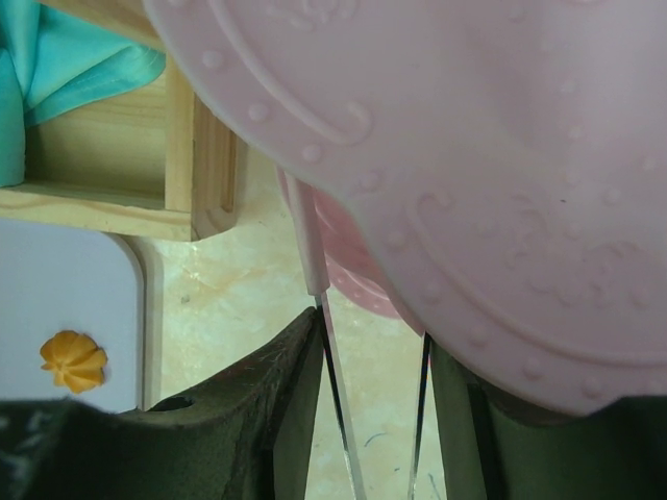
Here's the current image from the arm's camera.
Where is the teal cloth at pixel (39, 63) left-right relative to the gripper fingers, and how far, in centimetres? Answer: 19.3 to the left
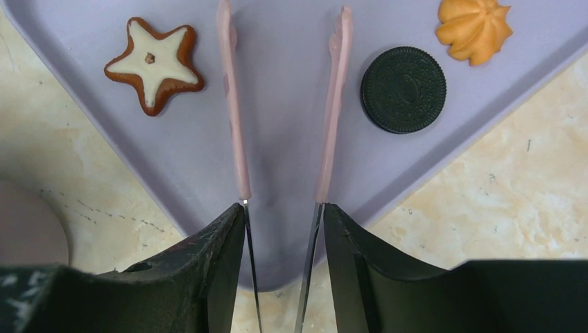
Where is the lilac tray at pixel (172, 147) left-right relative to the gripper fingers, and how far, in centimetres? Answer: 6.2 to the left
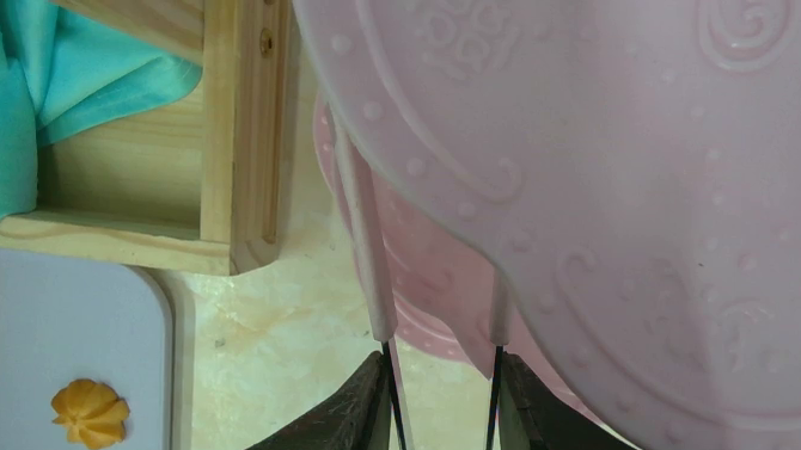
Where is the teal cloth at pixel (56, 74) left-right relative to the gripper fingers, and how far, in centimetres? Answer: 19.7 to the left
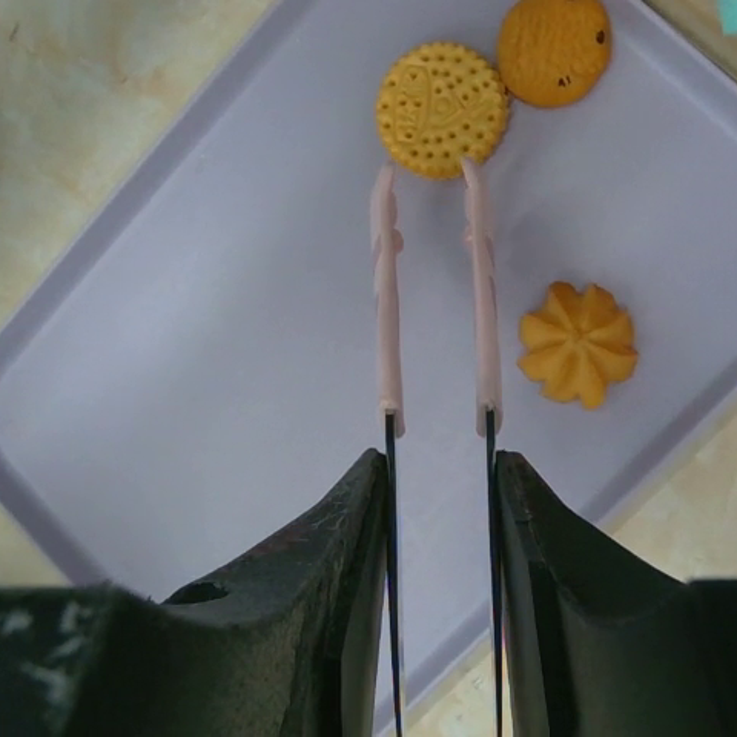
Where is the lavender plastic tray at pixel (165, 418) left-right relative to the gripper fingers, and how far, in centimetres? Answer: 11.8 to the left
